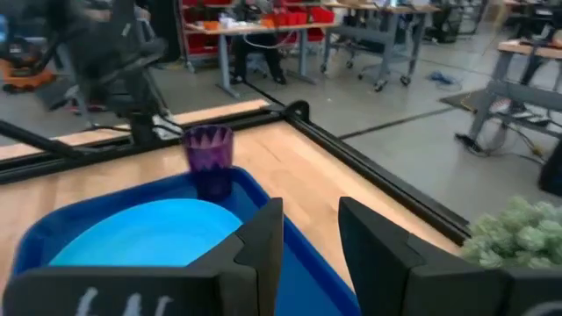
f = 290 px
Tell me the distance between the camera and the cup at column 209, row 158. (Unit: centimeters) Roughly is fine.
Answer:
around 44 cm
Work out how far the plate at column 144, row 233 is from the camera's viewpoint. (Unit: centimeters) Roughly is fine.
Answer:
around 43 cm
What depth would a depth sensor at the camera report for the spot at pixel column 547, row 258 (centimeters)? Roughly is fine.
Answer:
around 26 cm
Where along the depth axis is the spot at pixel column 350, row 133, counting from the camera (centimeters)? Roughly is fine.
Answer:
around 258 cm
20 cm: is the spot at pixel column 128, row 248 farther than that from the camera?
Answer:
yes
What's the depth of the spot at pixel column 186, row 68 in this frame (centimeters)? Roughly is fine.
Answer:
around 413 cm
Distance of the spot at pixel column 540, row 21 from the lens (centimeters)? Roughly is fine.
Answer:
around 205 cm
